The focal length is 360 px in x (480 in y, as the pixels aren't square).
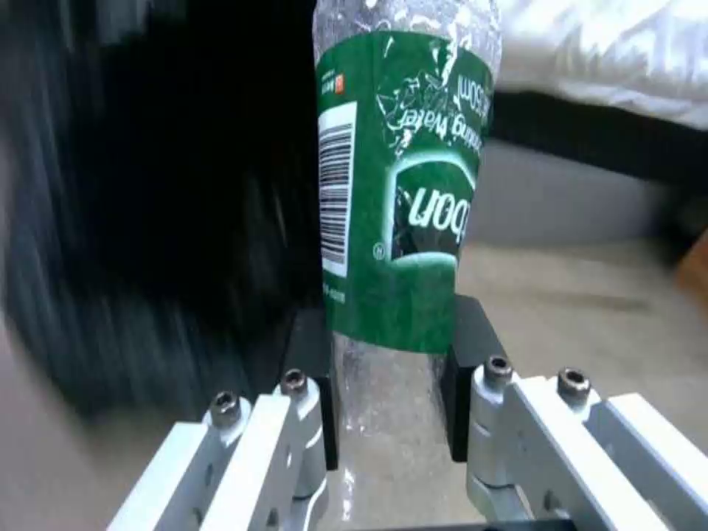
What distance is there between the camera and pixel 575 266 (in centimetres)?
95.1

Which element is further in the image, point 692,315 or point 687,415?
point 692,315

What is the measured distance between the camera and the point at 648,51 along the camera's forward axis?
0.69 meters

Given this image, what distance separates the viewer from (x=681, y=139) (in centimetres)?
90.1

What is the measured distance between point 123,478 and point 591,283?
101.2cm

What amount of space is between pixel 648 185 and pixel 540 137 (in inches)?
17.01

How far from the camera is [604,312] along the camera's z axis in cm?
85.4

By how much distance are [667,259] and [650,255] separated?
0.07 metres

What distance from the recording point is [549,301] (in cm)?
81.2

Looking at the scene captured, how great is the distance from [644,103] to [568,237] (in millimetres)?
307

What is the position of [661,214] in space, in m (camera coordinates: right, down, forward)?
(0.925, -0.106, 1.082)

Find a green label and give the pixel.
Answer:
(398, 192)

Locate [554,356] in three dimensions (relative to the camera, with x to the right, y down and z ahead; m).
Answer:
(0.385, 0.137, 0.692)

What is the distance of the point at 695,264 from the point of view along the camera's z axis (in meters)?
1.03

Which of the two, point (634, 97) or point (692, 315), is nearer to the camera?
point (634, 97)

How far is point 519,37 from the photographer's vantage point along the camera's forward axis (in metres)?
0.62

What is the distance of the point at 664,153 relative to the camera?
3.025 ft
